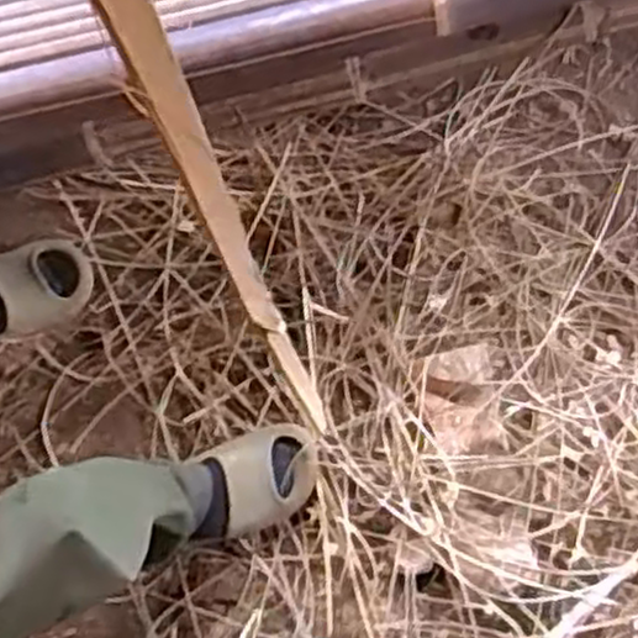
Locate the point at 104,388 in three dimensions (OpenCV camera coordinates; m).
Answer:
(-0.269, 0.083, 1.258)

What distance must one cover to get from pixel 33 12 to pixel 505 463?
74.7 cm

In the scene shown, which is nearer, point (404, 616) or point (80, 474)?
point (80, 474)

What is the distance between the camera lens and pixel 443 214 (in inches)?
47.55

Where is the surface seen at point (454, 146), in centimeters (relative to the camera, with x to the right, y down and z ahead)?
(18.4, -23.5, 121.9)

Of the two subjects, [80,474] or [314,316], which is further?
[314,316]

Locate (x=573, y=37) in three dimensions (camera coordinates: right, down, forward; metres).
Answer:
(0.320, -0.356, 1.096)

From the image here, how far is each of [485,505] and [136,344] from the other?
49.3 centimetres

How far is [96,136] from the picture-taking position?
113.9 cm

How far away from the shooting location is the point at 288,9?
954mm

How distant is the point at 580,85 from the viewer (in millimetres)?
1219

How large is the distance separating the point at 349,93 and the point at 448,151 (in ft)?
0.562

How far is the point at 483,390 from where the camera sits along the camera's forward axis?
3.757ft

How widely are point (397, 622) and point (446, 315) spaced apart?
370 mm

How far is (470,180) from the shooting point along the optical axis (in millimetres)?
1206

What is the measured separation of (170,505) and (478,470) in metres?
0.359

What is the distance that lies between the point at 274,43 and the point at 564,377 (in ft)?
1.832

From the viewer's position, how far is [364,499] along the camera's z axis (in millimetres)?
1173

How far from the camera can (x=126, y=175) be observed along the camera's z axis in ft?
4.210

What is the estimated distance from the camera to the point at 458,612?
3.707 feet
